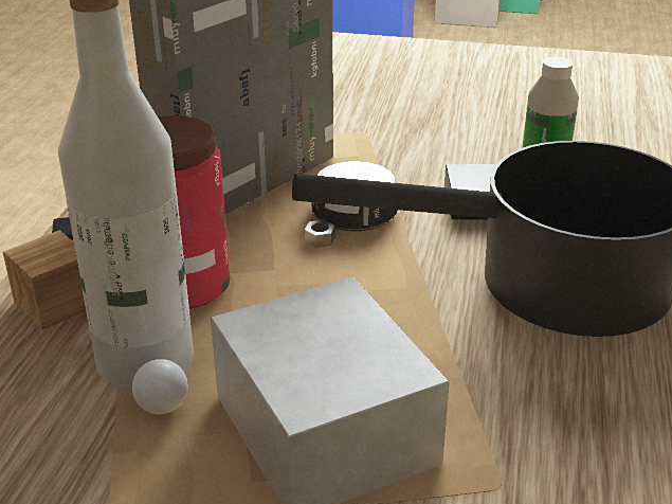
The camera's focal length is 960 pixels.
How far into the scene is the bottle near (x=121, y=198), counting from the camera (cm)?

64.4 centimetres.

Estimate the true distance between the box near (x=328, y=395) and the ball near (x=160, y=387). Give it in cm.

14.0 centimetres.

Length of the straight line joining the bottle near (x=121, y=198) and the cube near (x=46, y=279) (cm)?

17.1 centimetres.

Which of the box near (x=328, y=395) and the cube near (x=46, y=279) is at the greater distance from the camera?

The cube.

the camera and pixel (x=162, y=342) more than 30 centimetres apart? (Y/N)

Y.

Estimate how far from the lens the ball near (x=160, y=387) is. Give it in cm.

68.4 centimetres.

